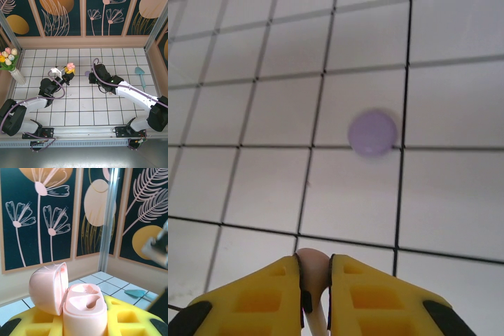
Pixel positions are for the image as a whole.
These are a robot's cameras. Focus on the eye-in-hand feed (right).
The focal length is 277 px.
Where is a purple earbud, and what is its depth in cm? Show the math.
Position in the image: (372, 132)
Edge pixels: (347, 133), (397, 133)
Span in pixels = 397 - 347 = 50 px
Physical span ≈ 5.2 cm
Depth = focal length · physical span / span in pixels = 277 · 5.2 / 50 = 28.8 cm
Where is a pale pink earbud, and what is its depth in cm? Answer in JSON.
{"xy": [313, 266], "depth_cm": 9.4}
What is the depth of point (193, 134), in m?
0.392
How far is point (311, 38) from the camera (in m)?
0.372
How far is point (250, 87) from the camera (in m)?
0.382
